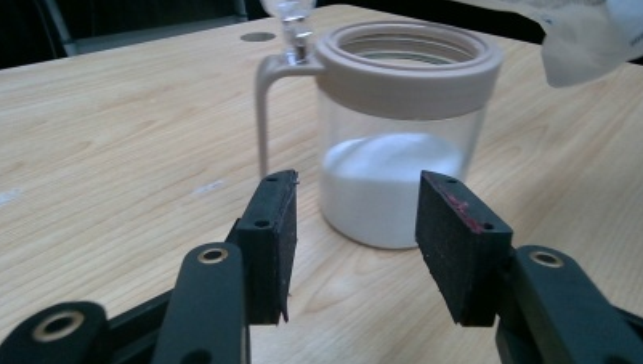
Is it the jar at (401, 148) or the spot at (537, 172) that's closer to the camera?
The jar at (401, 148) is the nearer one.
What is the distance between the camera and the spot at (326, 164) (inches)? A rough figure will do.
Close to 7 in.
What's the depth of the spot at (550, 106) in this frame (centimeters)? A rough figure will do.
Its depth is about 31 cm.
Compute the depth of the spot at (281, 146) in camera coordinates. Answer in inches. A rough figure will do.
Estimated at 10 in.
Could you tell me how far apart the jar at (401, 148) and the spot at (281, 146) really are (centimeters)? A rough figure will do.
About 13 cm.
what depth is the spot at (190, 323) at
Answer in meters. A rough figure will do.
Roughly 0.05 m from the viewpoint.
